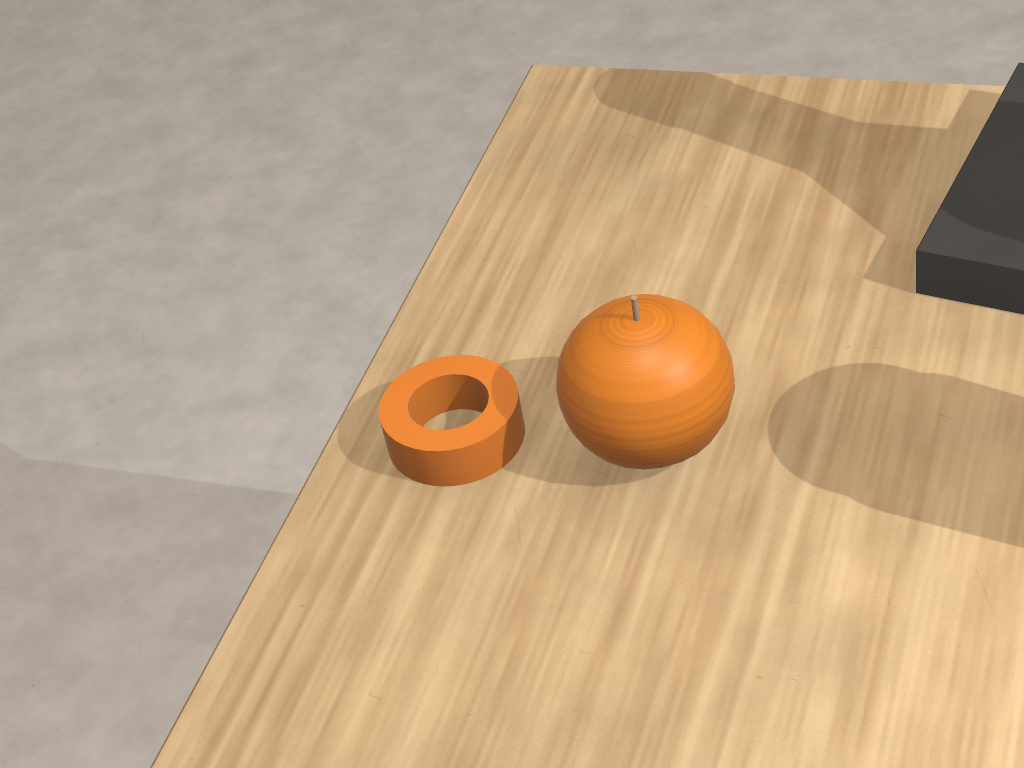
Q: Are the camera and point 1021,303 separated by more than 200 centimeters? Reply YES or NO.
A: NO
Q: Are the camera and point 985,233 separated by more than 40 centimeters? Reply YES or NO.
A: YES
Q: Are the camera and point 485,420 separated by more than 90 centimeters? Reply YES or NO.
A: NO
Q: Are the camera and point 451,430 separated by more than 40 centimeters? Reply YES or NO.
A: YES
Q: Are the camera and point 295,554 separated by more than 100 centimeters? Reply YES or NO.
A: NO
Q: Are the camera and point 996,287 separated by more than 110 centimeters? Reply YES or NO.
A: NO
